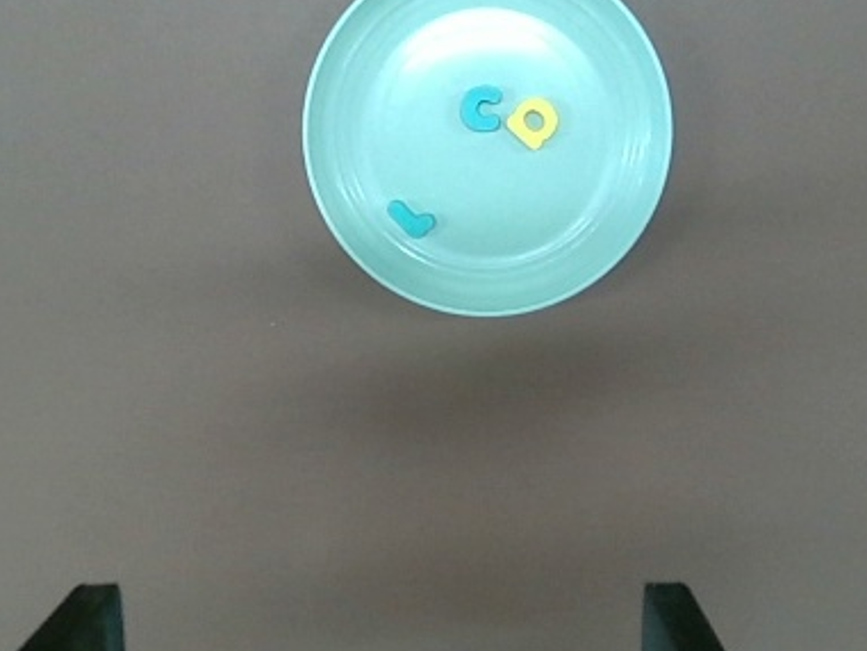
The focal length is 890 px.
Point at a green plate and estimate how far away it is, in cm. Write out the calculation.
Position in the image: (488, 110)
Endpoints: (303, 130), (672, 130)
Size in the image = 672 - 303 = 369 px
Physical size ≈ 19.6 cm
Distance from the camera = focal length · physical size / size in the image = 890 · 19.6 / 369 = 47.3 cm
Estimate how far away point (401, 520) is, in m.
0.549
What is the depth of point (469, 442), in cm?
53.5
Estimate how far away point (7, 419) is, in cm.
54.6
